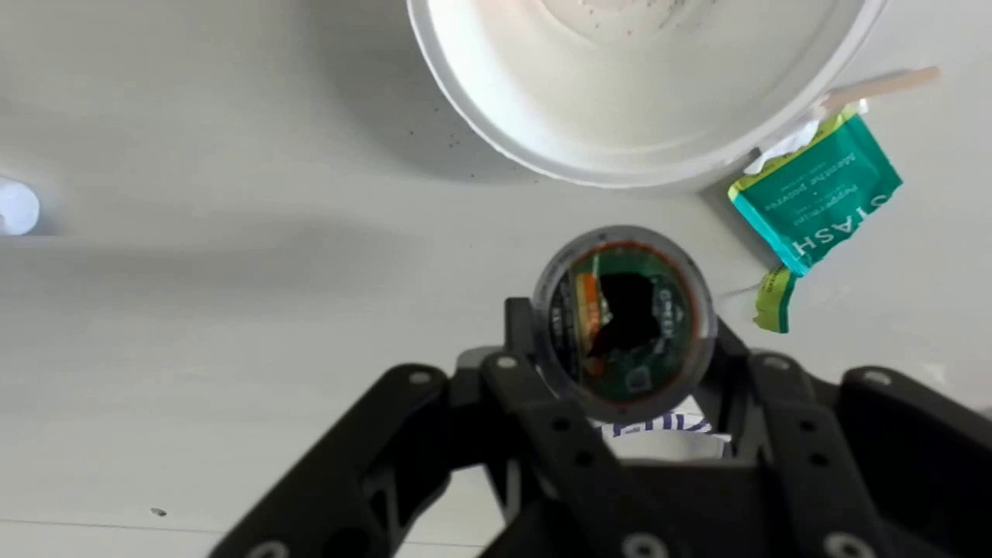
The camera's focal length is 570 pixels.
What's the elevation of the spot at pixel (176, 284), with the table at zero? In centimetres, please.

0.0 cm

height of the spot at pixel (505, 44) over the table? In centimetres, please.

2.5 cm

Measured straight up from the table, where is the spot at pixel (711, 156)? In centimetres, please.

5.1 cm

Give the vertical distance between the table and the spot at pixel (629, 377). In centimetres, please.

15.4 cm

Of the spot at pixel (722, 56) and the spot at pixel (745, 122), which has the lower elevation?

the spot at pixel (722, 56)

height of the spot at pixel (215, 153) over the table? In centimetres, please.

0.0 cm

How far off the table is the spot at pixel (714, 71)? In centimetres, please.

2.1 cm

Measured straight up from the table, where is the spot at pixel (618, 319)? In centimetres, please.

14.4 cm

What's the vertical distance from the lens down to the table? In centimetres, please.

25.1 cm

